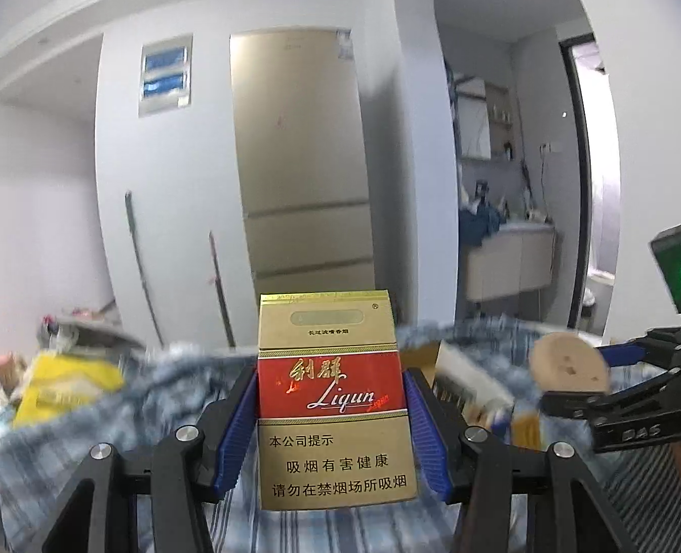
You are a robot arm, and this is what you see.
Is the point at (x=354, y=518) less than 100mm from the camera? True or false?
False
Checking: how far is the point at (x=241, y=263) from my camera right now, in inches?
66.3in
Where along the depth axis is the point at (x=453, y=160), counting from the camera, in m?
1.405m
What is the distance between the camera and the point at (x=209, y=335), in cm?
174.8cm
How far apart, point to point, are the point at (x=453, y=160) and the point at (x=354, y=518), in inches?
60.3in
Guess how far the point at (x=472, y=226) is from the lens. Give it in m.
1.505m
